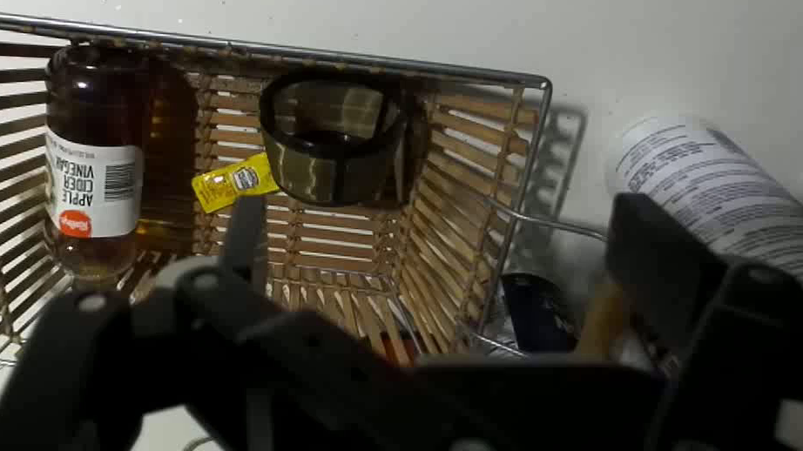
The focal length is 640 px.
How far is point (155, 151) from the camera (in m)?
0.470
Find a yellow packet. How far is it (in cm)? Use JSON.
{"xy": [233, 184], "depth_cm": 46.6}
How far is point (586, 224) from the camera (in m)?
0.478
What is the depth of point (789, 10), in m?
0.394
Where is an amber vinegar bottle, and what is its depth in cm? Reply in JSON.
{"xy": [94, 190], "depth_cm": 41.6}
